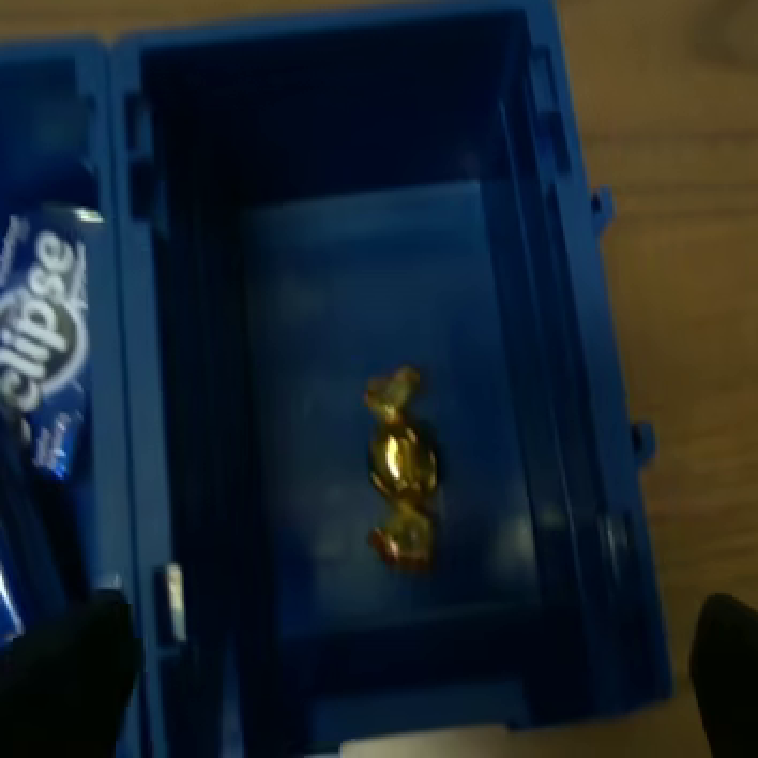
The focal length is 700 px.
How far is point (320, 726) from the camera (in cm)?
17.0
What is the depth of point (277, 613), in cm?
20.5
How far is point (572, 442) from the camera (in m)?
0.158
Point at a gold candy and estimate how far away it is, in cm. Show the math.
Location: (403, 457)
Edge pixels: (401, 369), (404, 568)
Apparent size = sqrt((404 - 401)**2 + (568 - 369)**2) = 199 px
Physical size ~ 6.0 cm
Distance = focal length * physical size / apparent size = 700 * 6.0 / 199 = 21.1 cm
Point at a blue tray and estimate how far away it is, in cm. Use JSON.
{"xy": [322, 159], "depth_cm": 20.7}
